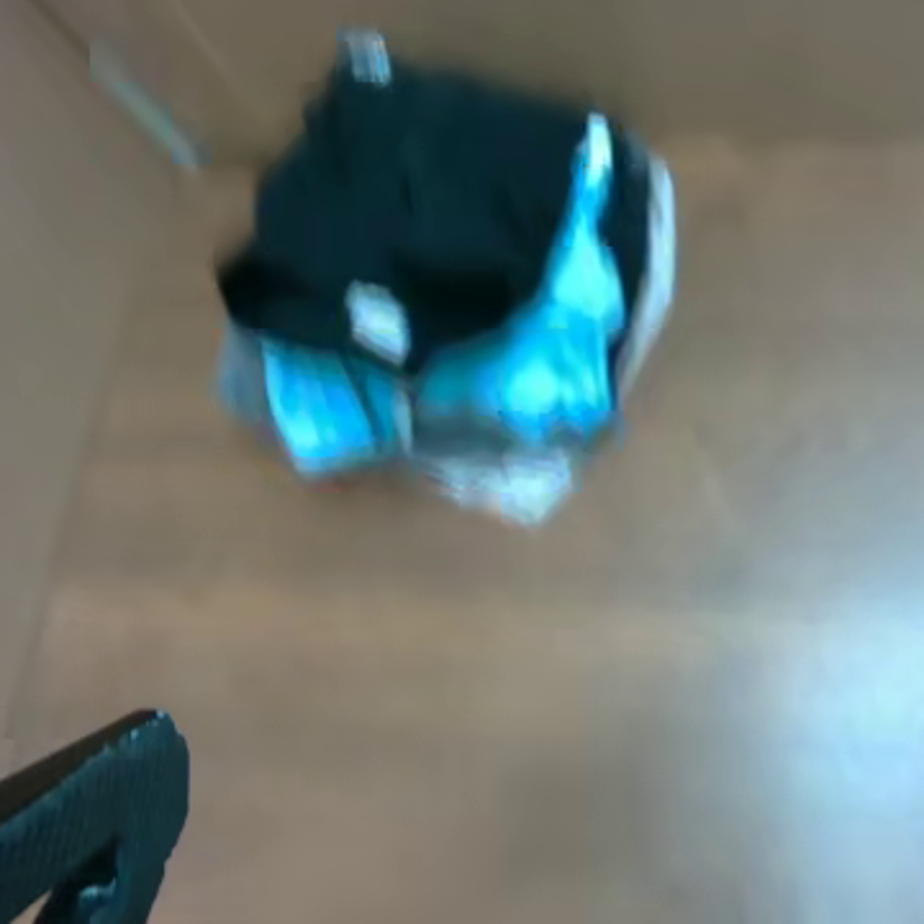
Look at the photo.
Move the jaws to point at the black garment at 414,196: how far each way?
left 9.3 centimeters and up 0.4 centimeters
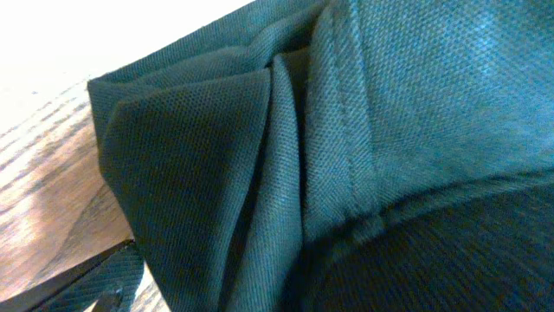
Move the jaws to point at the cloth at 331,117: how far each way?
right 1.4 centimeters and up 5.1 centimeters
